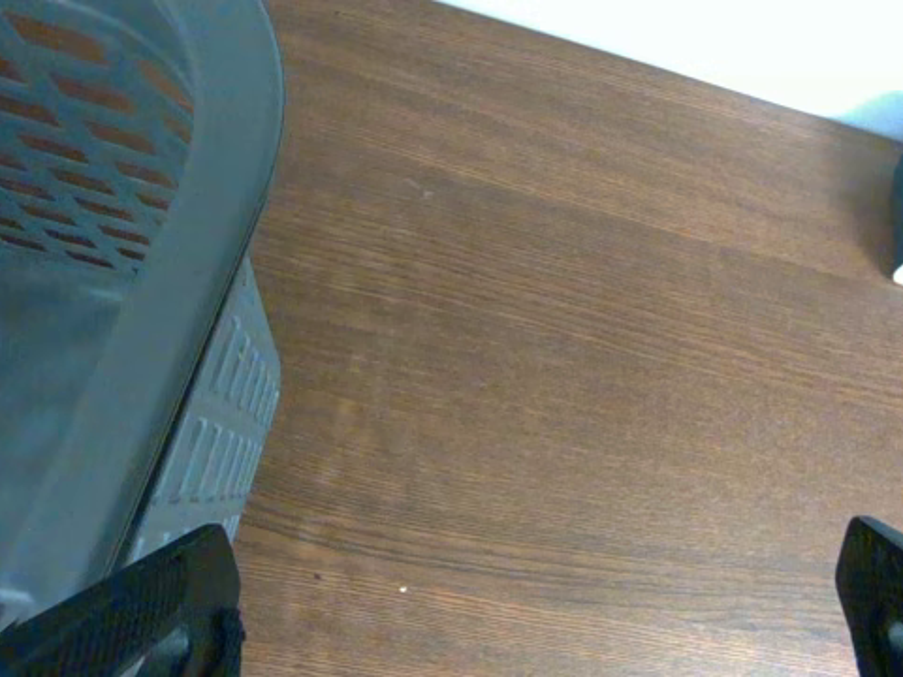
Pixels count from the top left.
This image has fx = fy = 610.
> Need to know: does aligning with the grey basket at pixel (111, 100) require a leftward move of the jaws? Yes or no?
Yes.
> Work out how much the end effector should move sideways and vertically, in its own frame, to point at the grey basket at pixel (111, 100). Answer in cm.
14.8 centimeters to the left and 5.5 centimeters up.
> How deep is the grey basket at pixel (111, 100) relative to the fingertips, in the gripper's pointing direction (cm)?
15.2 centimeters.
